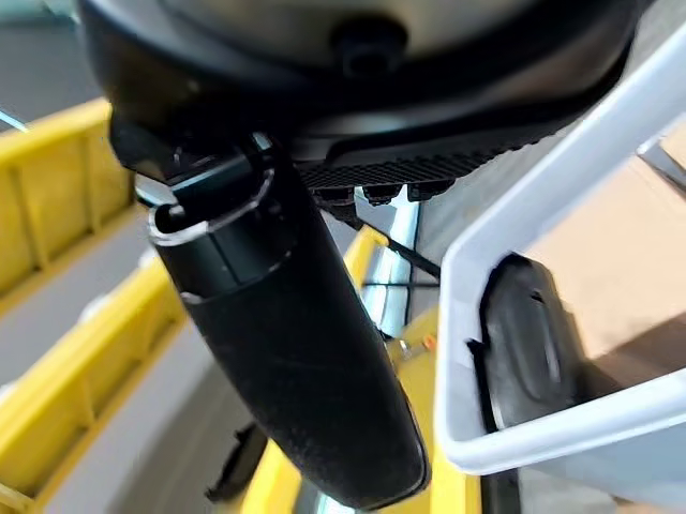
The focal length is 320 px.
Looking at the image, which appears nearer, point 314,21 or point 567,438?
point 314,21

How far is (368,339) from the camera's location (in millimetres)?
69

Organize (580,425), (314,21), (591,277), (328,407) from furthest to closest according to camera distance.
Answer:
(591,277) → (580,425) → (328,407) → (314,21)

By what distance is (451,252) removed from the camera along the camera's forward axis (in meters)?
0.621

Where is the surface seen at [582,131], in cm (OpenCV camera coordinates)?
(33.7, -19.0, 45.1)

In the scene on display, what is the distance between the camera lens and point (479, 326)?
0.489 m

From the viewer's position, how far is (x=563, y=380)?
33.6 cm

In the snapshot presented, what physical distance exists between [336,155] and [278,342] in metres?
0.037

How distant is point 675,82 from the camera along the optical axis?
1.265 ft

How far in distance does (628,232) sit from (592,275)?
5.6 centimetres

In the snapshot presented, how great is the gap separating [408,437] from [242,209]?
65 mm

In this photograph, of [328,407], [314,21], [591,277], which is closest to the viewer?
[314,21]

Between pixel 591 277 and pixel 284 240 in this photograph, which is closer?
pixel 284 240

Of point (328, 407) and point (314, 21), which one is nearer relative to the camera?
point (314, 21)

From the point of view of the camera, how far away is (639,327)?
0.959 feet

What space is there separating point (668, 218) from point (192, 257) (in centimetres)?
43.8

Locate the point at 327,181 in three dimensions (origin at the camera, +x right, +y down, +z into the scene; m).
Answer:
(-0.003, -0.020, 0.076)

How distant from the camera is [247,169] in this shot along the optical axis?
5.5 centimetres

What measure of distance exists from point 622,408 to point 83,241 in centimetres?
86.6

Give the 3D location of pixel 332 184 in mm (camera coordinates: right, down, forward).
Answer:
(-2, -20, 79)

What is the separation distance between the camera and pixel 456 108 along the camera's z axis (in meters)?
0.056

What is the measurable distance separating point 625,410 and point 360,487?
229mm

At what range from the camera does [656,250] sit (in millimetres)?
311
